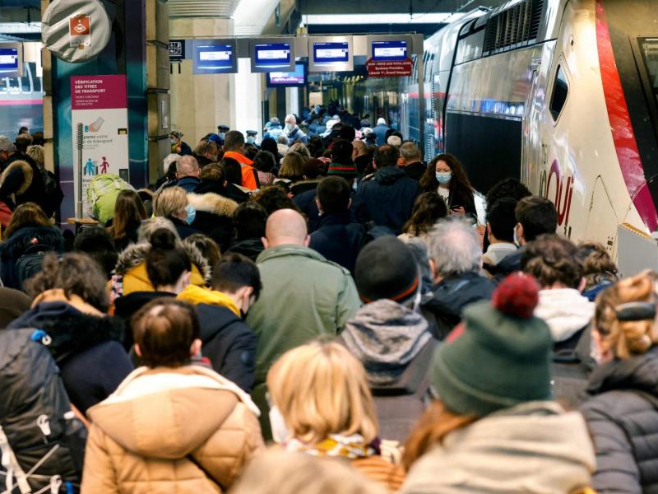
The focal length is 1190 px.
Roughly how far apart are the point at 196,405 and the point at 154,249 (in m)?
2.21

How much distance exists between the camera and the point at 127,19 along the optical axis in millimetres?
13427

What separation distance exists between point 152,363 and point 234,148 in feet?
33.0

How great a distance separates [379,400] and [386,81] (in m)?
36.2

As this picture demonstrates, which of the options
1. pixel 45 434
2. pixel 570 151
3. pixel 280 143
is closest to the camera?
pixel 45 434

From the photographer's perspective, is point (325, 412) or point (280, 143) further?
point (280, 143)

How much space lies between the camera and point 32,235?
26.6ft

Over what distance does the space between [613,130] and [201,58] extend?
68.2 ft

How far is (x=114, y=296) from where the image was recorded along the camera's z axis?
6.76m

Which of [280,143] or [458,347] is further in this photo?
[280,143]

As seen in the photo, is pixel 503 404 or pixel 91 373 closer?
pixel 503 404

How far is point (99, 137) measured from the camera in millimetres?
12831

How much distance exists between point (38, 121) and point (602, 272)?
120ft

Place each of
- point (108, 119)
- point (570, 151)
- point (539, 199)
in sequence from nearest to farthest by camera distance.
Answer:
point (539, 199) < point (570, 151) < point (108, 119)

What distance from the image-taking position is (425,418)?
2817 millimetres

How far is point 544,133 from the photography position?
11.8 metres

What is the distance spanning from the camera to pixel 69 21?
11.6m

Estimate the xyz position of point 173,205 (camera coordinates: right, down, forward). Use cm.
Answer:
(-109, -29, 832)

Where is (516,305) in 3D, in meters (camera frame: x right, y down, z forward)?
(0.44, 0.14, 2.77)

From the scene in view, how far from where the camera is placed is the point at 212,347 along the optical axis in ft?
16.9

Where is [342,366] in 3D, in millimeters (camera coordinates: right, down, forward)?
(38, 332, 3294)

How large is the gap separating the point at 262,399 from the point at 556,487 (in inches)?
134

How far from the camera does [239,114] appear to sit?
1409 inches
